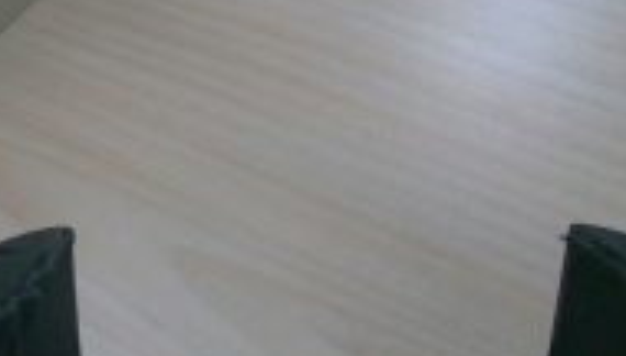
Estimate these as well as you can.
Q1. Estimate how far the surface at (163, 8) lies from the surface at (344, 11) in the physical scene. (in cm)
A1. approximately 6.6 centimetres

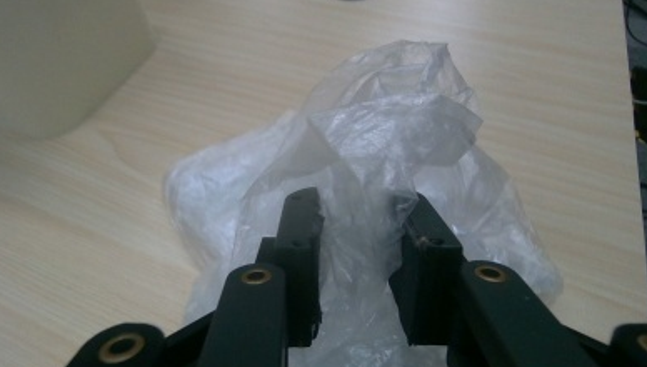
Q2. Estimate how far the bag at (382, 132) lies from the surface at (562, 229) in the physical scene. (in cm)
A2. approximately 17.9 centimetres

